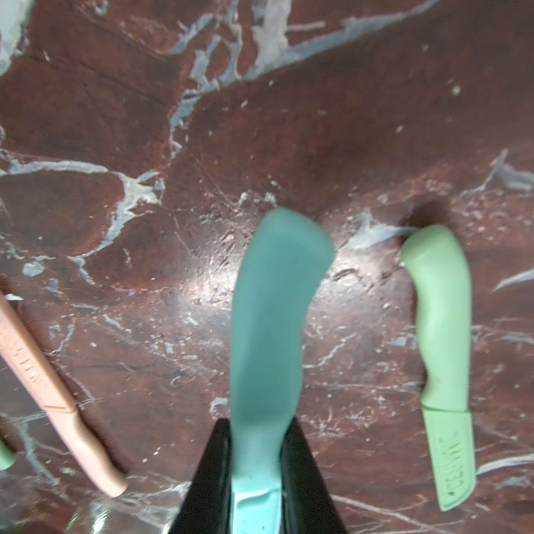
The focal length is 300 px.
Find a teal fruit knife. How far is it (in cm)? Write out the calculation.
Location: (260, 420)
Edge pixels: (230, 366), (302, 380)
Size in the image = sqrt((302 - 230)^2 + (380 - 366)^2) = 73 px
Actual size ≈ 1.8 cm
Depth = focal length * actual size / size in the image = 300 * 1.8 / 73 = 7.4 cm
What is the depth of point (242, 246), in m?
0.124
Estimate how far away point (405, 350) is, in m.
0.136
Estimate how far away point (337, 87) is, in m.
0.093
